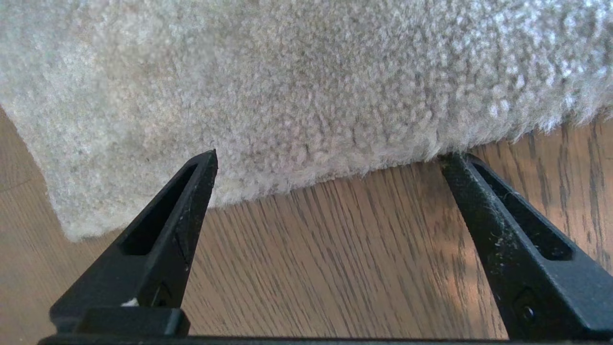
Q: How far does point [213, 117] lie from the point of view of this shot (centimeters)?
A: Approximately 14.3 centimeters
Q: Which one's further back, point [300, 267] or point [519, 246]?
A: Point [300, 267]
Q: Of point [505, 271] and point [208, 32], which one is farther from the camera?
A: Point [208, 32]
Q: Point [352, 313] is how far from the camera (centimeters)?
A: Approximately 15.3 centimeters
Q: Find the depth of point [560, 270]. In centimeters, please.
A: Approximately 6.6 centimeters
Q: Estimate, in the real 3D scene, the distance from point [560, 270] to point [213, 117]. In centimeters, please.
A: Approximately 13.4 centimeters
